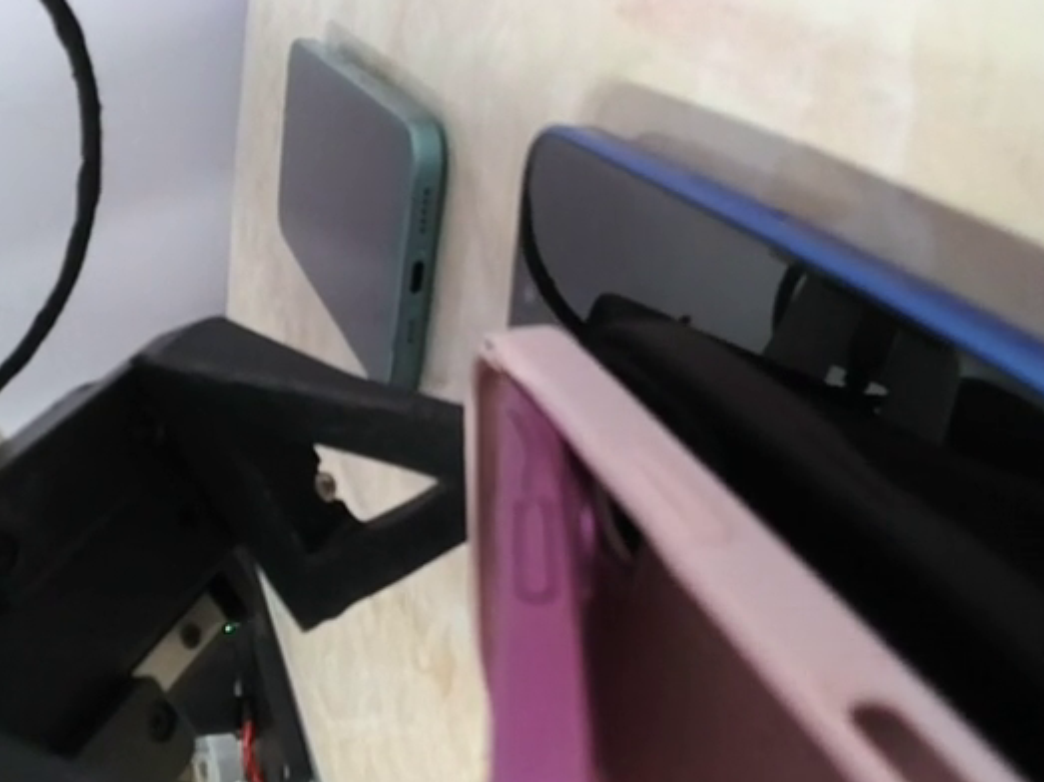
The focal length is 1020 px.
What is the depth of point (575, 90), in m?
0.166
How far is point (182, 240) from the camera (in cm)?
58.0
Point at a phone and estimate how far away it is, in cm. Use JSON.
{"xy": [364, 148], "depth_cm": 25.3}
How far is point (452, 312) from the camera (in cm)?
22.7
